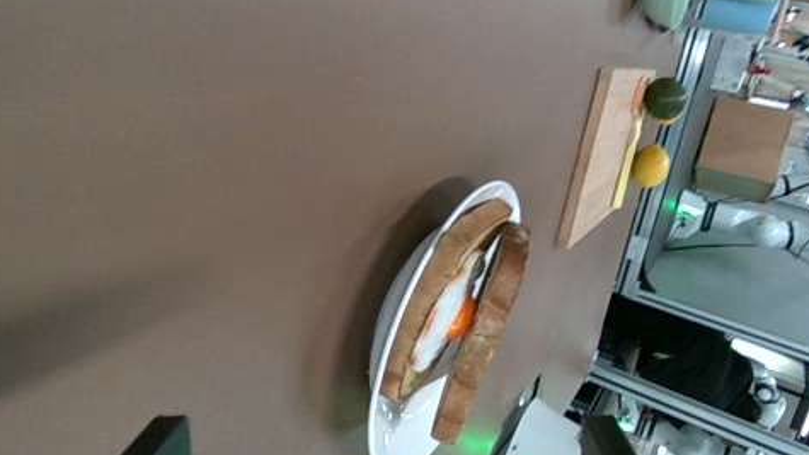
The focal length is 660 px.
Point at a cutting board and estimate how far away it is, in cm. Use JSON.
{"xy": [619, 91], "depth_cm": 85.4}
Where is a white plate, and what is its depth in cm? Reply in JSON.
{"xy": [399, 426], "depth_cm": 46.9}
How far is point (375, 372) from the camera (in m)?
0.41
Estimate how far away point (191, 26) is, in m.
0.23
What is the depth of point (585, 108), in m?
0.78
